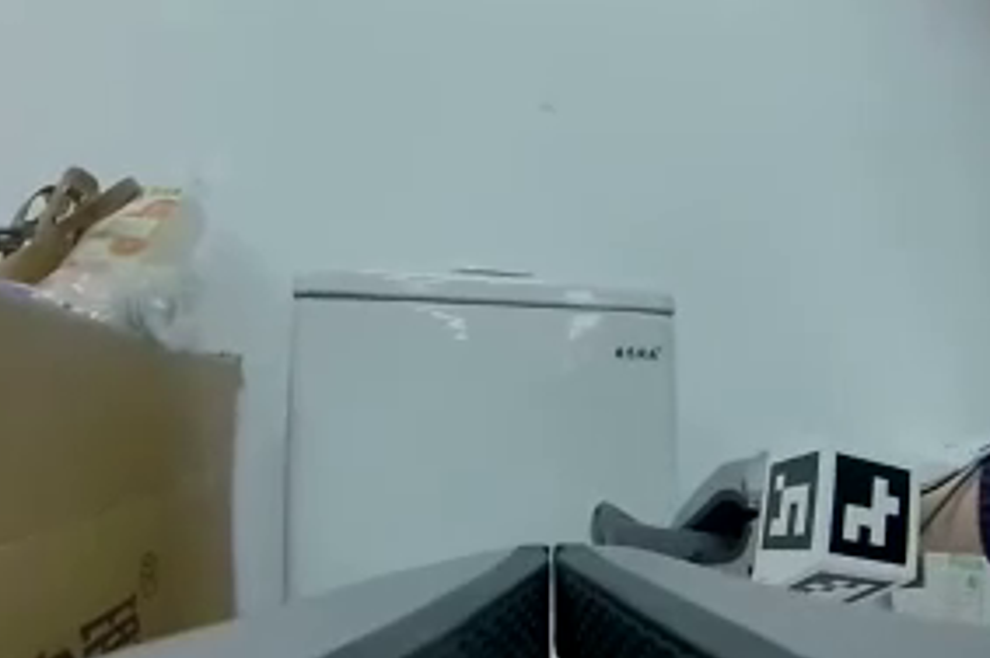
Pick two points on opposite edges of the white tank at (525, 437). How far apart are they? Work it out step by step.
True size ≈ 34.3 cm
Endpoints: (288, 437), (676, 437)
Apparent size = 676 - 288 = 388 px
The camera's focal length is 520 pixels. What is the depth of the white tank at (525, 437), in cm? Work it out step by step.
Depth = focal length × true size / apparent size = 520 × 34.3 / 388 = 46.0 cm
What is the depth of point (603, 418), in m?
0.47
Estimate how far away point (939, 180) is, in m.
1.03
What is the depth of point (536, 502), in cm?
43.2
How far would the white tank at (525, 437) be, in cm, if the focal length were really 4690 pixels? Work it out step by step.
Depth = focal length × true size / apparent size = 4690 × 34.3 / 388 = 414.6 cm
